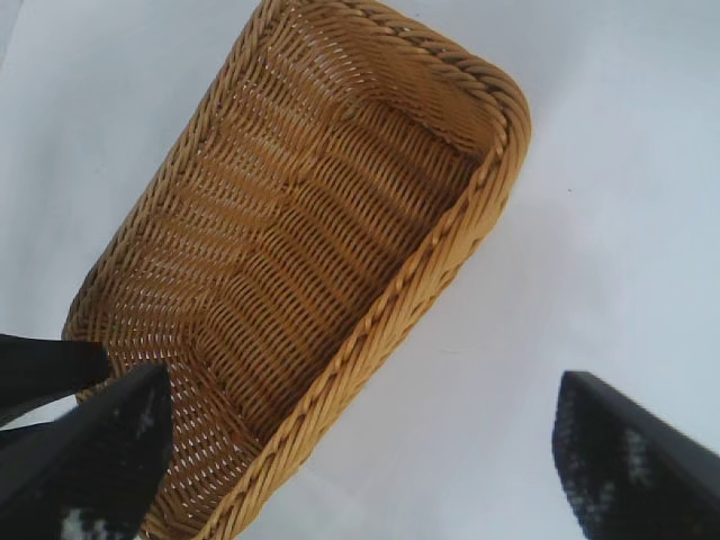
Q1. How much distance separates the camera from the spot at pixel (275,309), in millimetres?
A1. 377 millimetres

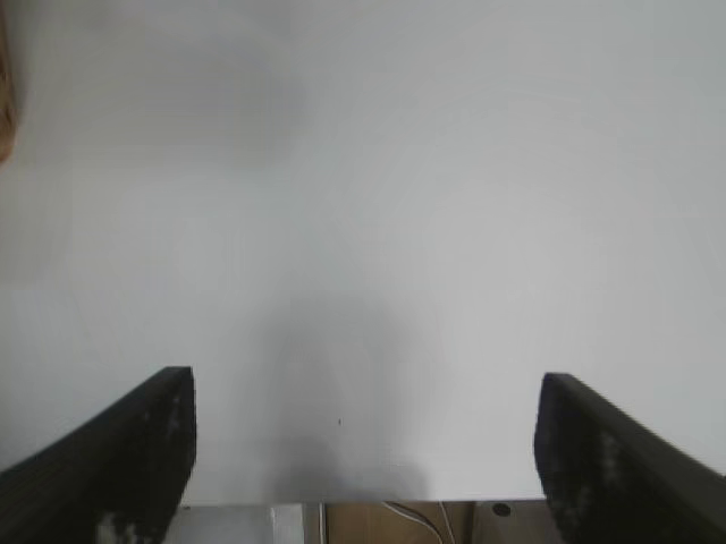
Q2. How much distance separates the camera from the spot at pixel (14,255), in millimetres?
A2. 296 millimetres

